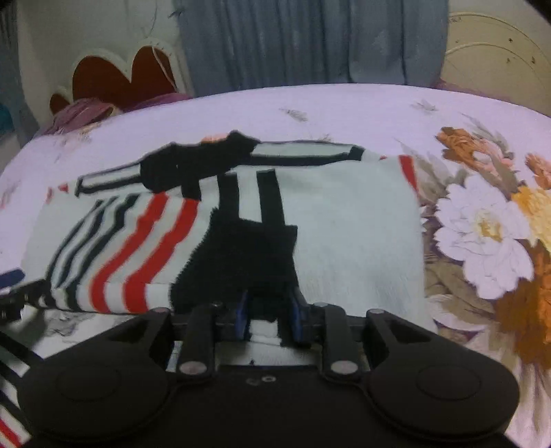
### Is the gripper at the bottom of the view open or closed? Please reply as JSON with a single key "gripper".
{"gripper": "open"}

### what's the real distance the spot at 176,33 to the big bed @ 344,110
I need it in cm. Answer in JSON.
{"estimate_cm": 150.2}

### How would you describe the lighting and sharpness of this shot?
The scene is lit well enough to see clearly, though the image looks a little soft.

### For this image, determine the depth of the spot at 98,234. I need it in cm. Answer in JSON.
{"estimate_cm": 22.1}

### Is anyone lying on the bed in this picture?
No, nobody is lying on the bed.

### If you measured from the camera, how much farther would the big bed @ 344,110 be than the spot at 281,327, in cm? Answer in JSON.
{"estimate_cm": 20.4}

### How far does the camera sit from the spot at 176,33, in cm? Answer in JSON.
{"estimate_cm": 114.8}

